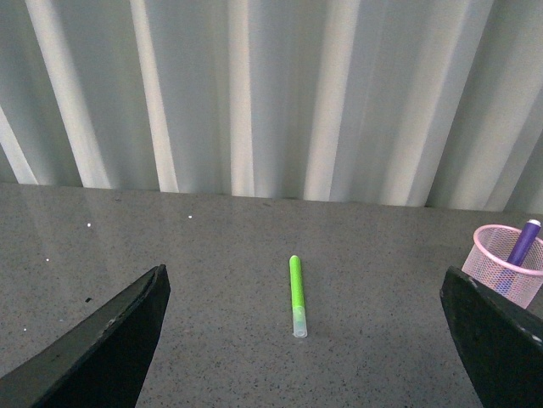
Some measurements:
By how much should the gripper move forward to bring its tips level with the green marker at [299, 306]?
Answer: 0.231 metres
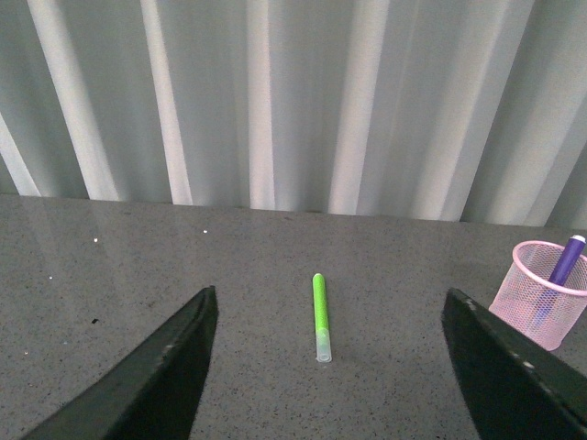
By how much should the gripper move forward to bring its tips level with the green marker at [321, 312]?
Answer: 0.258 metres
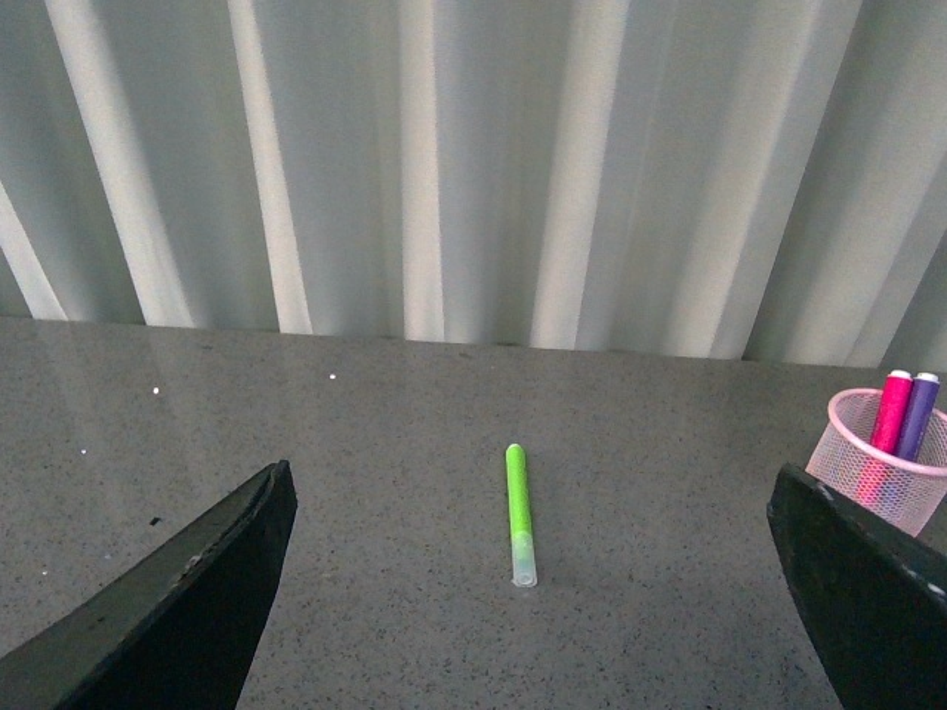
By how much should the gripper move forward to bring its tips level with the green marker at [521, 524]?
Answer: 0.239 metres
